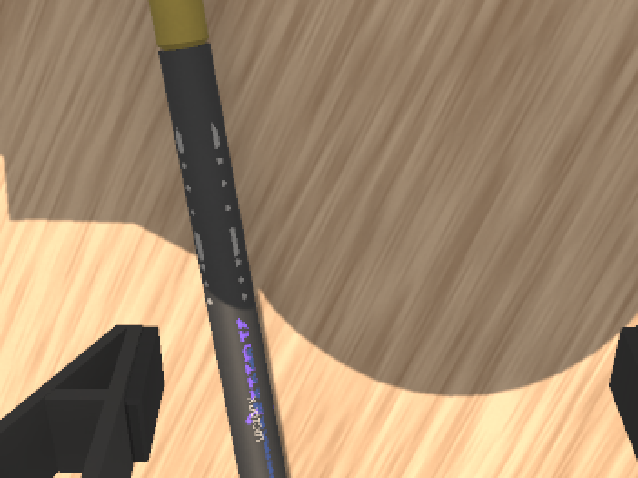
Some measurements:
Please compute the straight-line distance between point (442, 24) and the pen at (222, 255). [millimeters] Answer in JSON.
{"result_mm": 57}

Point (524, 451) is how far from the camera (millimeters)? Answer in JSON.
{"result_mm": 193}

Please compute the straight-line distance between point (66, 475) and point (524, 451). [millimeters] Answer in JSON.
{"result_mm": 94}

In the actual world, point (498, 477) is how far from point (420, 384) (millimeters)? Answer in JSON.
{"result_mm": 26}

